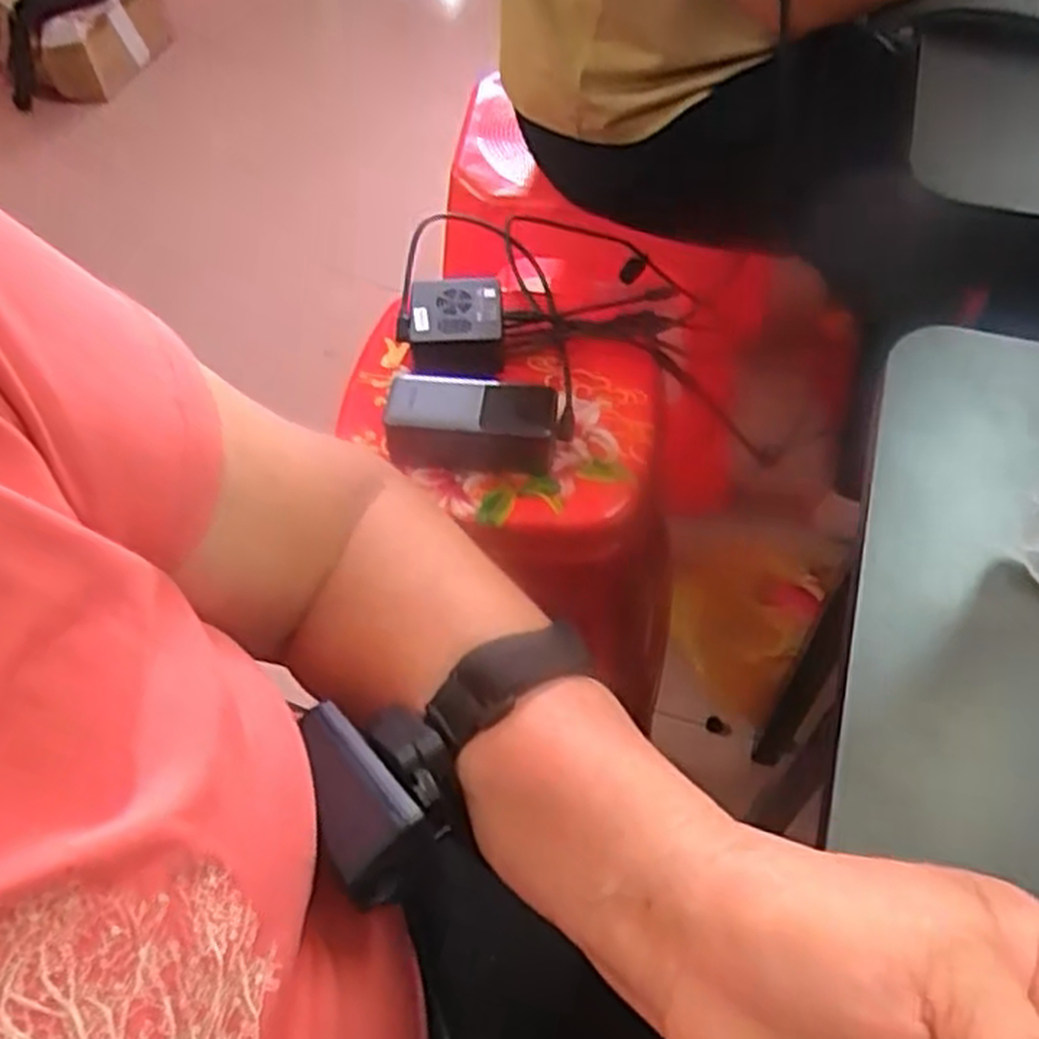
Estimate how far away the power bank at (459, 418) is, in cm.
71.7
